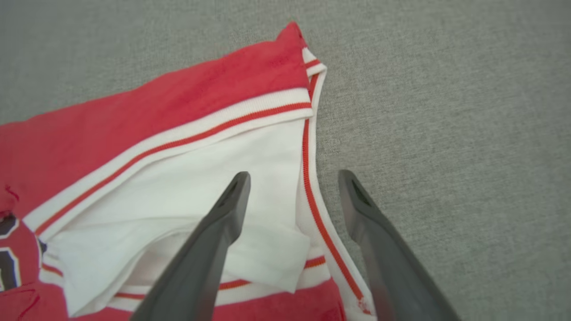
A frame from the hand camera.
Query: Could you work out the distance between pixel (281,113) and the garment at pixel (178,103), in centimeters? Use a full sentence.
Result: Measured point to point, pixel (281,113) and the garment at pixel (178,103) are 6 cm apart.
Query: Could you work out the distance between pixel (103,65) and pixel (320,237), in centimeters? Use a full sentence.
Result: Measured point to point, pixel (103,65) and pixel (320,237) are 20 cm apart.
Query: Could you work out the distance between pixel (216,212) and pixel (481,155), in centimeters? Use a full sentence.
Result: Measured point to point, pixel (216,212) and pixel (481,155) are 14 cm apart.
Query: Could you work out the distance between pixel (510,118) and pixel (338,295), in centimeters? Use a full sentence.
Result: Measured point to point, pixel (510,118) and pixel (338,295) are 14 cm apart.
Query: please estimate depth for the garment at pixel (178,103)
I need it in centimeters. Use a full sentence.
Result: The garment at pixel (178,103) has a depth from the camera of 13 cm.
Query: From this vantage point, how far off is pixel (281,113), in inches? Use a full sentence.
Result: The camera is separated from pixel (281,113) by 5 in.
